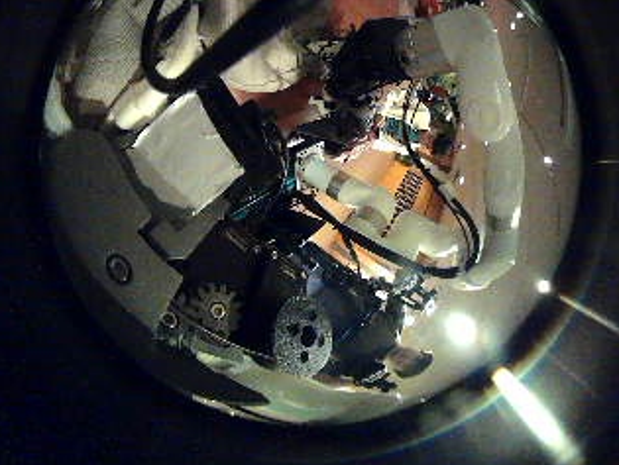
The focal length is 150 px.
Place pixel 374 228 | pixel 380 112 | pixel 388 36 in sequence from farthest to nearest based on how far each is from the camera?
pixel 380 112 → pixel 374 228 → pixel 388 36

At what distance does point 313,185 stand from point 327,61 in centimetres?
37.5

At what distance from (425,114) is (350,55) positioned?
43.83 inches

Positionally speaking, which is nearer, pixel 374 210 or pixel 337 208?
pixel 374 210

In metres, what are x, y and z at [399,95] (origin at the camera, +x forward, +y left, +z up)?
(0.653, -0.715, 0.917)

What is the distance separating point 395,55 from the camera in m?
0.070

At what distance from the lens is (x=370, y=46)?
0.070 metres

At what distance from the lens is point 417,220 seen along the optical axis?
340 mm

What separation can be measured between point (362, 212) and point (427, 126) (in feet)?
3.405

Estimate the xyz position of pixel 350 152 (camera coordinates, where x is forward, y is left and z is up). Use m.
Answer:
(0.794, -0.260, 0.467)

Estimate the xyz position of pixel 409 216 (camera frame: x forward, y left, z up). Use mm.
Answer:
(359, -261, 18)

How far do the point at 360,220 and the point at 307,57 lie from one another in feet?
1.300

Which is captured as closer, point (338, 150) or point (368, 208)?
point (368, 208)

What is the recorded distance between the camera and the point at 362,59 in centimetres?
9.2

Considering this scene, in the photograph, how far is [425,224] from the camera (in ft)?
1.073

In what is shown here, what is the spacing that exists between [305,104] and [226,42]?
0.221 metres

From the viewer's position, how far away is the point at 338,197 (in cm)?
44.2

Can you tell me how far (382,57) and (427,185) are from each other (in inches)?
255.77

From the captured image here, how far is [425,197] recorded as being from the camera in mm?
4721

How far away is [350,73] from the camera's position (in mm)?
119

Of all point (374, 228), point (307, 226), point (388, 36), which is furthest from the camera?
point (307, 226)

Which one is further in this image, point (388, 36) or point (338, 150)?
point (338, 150)

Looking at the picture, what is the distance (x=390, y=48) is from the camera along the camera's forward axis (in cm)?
6.3
